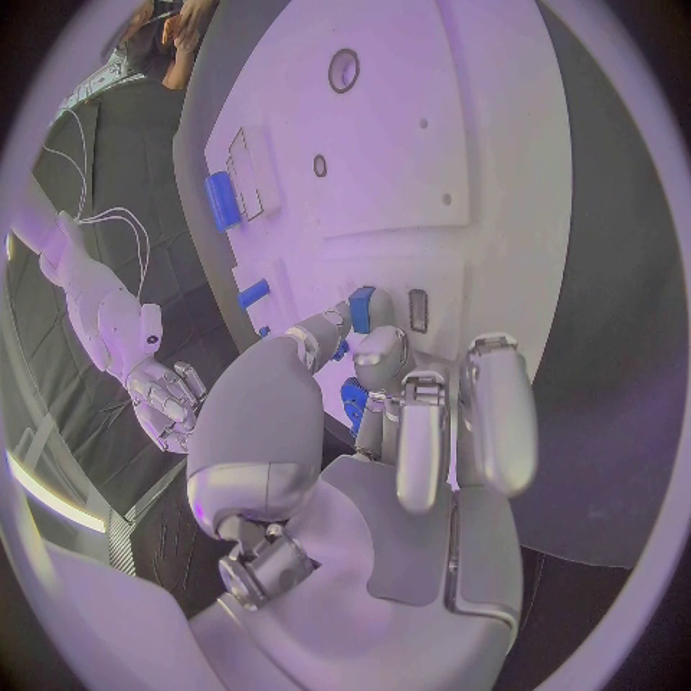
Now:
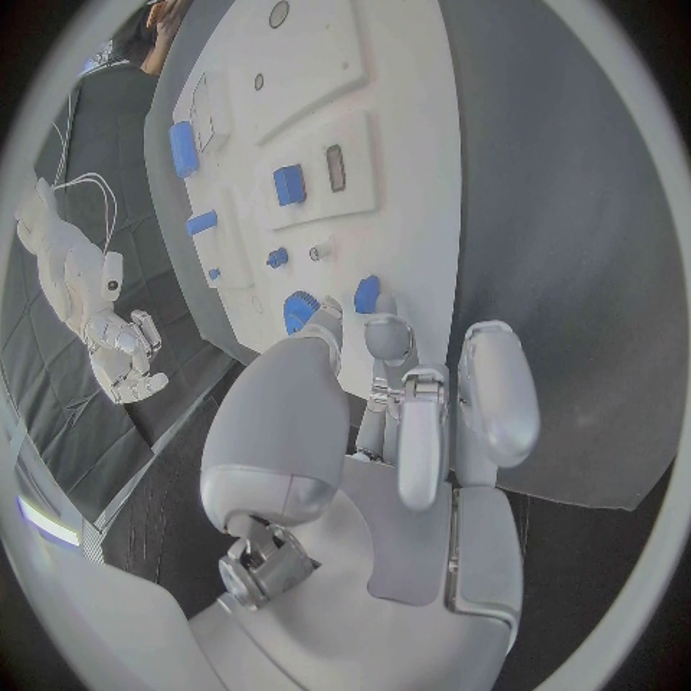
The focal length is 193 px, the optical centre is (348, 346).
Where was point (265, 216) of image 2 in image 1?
[328, 310]
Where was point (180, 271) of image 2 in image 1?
[220, 298]
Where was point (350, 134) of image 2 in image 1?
[441, 284]
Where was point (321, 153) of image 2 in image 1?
[404, 288]
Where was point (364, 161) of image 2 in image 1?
[452, 318]
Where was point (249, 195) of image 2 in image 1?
[308, 280]
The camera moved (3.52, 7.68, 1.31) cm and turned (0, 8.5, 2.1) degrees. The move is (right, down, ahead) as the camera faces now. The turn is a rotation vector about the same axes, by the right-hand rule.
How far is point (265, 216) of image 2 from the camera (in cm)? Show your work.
Same point in image 1: (328, 310)
Lens distortion: too large to triangulate
Depth ≈ 16.6 cm
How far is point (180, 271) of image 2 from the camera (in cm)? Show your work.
Same point in image 1: (220, 298)
Lens distortion: too large to triangulate
Depth ≈ 43.4 cm
